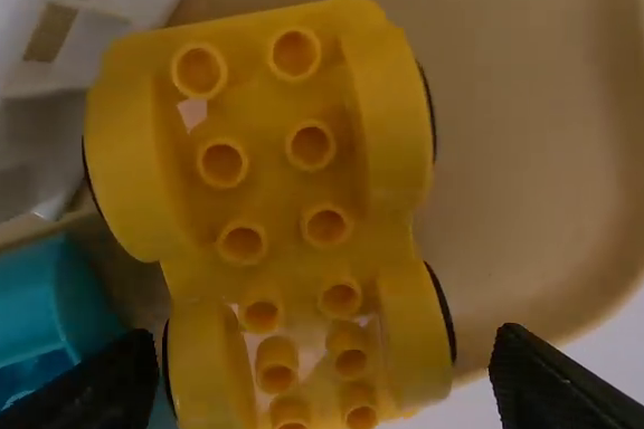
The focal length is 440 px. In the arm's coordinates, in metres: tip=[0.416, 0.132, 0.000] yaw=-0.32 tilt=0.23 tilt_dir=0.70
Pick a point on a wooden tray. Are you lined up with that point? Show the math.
Wooden tray: pixel (527, 88)
Where the gripper would land: (326, 351)
Gap right in the image ~ 0.051 m
Gap up in the image ~ 0.054 m
Image right, in the arm's axes = (cos(yaw), sin(yaw)) = (cos(-0.32), sin(-0.32)) = (0.949, -0.315)
Image up, in the arm's axes = (-sin(yaw), cos(yaw)) = (0.315, 0.949)
Move = gap right * image right + gap up * image up = 0.051 * (0.949, -0.315) + 0.054 * (0.315, 0.949) = (0.065, 0.035) m
Target = tip + move = (0.416, 0.132) + (0.065, 0.035) = (0.481, 0.167) m
Length of the move = sqrt(0.065**2 + 0.035**2) = 0.074 m
Lined up (within 0.02 m)? 0.074 >= 0.02, so no
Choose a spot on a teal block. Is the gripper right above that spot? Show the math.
Teal block: pixel (24, 302)
Where the gripper would land: (326, 351)
Gap right in the image ~ -0.061 m
Gap up in the image ~ 0.015 m
Image right, in the arm's axes = (cos(yaw), sin(yaw)) = (cos(-0.32), sin(-0.32)) = (0.949, -0.315)
Image up, in the arm's axes = (-sin(yaw), cos(yaw)) = (0.315, 0.949)
Move = gap right * image right + gap up * image up = -0.061 * (0.949, -0.315) + 0.015 * (0.315, 0.949) = (-0.053, 0.033) m
Target = tip + move = (0.416, 0.132) + (-0.053, 0.033) = (0.363, 0.165) m
Length of the move = sqrt((-0.053)**2 + 0.033**2) = 0.062 m
Lined up (within 0.02 m)? 0.062 >= 0.02, so no
